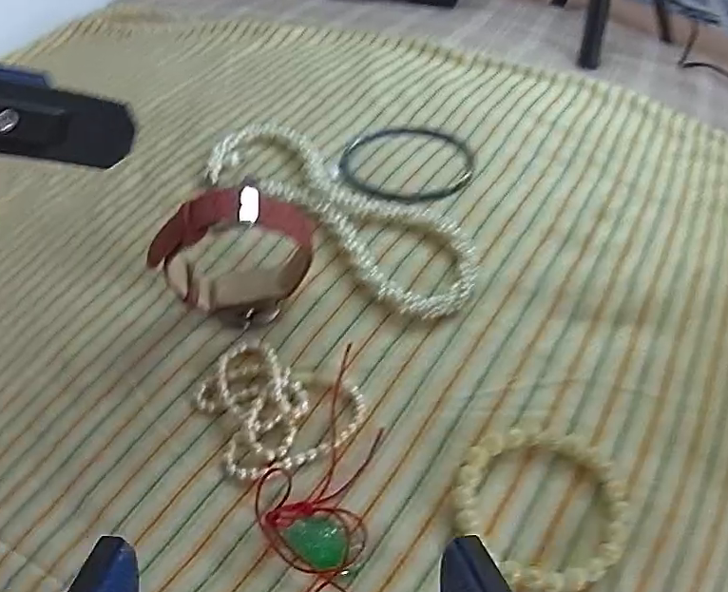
Is the spot at pixel 306,36 set back farther from the camera than the spot at pixel 667,506?
Yes.
Find the distance between the spot at pixel 592,277 and the camera. Measure in centimeters. Leave out the unit.
24.7
If I'm looking through this camera, how far away is the spot at pixel 310,510, in centimeters? Leave out the unit.
18.1
